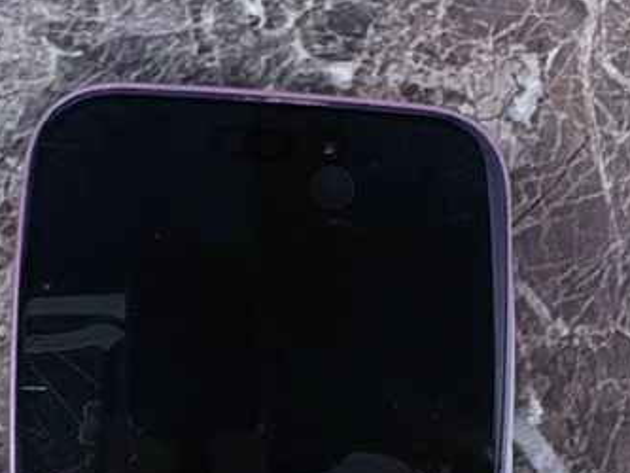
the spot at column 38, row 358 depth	8.2 cm
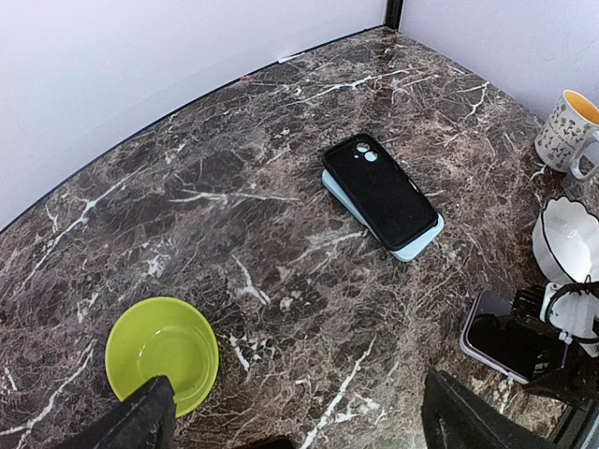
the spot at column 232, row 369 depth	29.2 cm
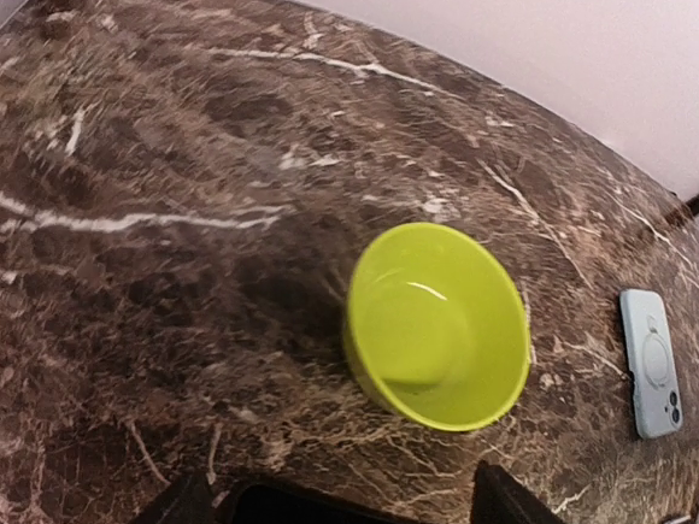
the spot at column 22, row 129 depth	20.6 cm
